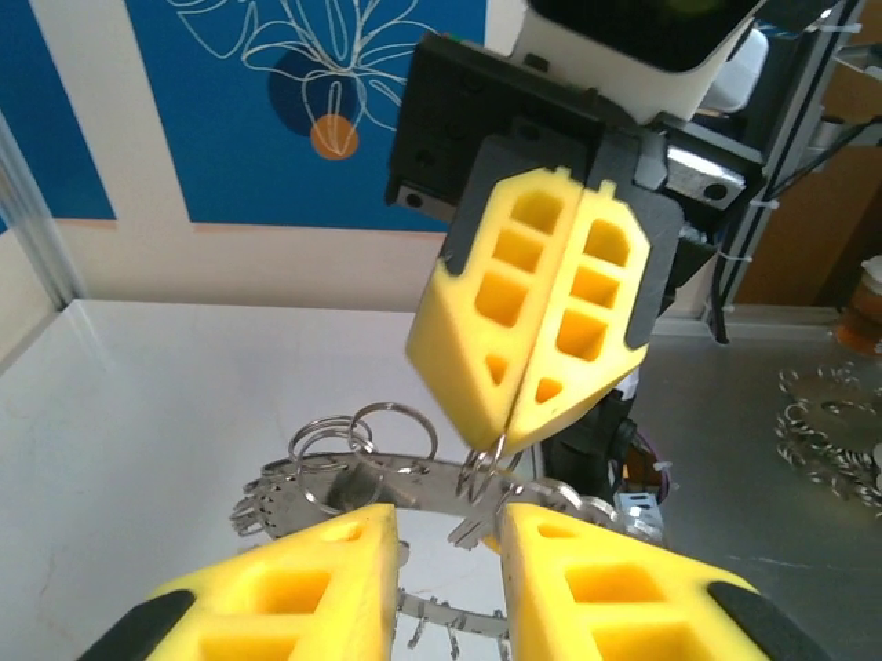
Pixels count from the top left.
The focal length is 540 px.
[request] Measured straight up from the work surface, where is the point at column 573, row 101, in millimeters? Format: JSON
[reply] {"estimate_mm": 473}
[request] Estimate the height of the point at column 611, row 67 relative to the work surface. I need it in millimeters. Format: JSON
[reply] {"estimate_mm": 480}
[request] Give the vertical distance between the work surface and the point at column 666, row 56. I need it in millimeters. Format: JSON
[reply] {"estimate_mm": 485}
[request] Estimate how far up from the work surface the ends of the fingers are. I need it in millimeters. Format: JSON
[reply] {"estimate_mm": 429}
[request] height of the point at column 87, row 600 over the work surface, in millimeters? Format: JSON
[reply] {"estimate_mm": 0}
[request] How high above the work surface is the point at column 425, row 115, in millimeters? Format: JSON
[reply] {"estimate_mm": 467}
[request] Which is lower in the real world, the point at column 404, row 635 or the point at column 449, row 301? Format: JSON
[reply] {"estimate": "point at column 404, row 635"}
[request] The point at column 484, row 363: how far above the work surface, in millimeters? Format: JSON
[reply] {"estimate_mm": 438}
